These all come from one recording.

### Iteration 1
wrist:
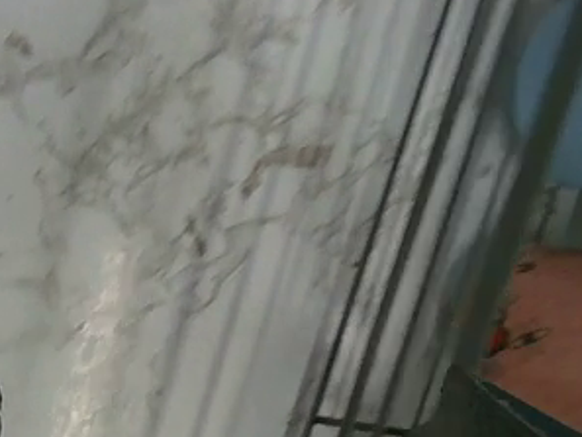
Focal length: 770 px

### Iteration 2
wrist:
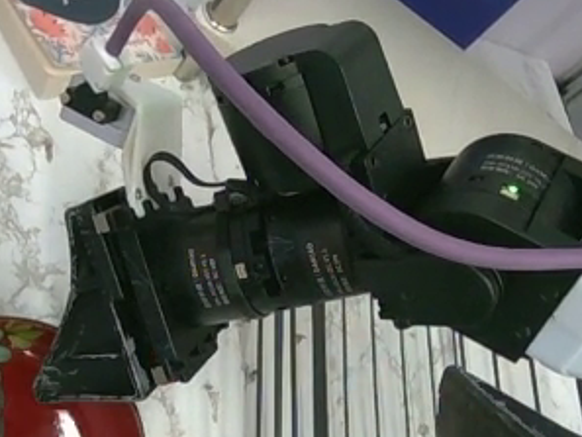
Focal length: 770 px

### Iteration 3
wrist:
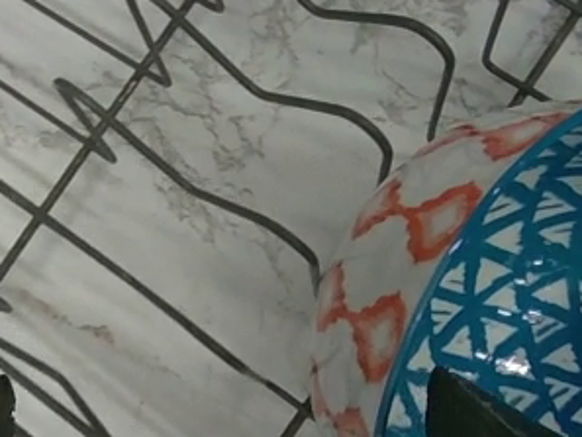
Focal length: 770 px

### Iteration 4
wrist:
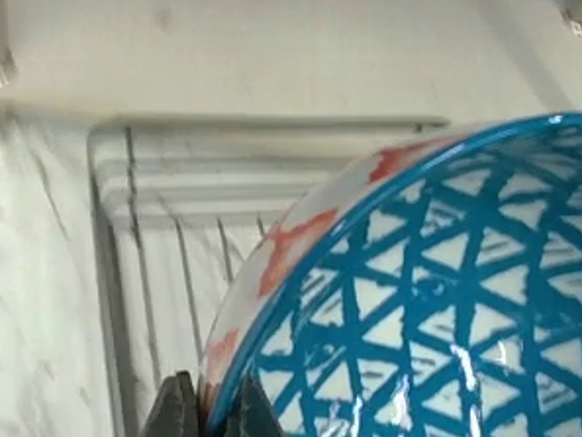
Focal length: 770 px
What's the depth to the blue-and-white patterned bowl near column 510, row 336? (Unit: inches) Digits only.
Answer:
7.4
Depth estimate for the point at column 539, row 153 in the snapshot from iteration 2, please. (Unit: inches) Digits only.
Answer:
12.3
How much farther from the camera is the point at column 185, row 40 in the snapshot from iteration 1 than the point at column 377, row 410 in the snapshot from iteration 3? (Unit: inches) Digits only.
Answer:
4.9
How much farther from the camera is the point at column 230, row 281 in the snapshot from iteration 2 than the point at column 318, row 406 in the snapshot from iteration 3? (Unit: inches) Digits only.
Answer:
7.2
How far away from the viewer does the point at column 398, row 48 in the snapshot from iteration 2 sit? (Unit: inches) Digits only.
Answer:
28.7
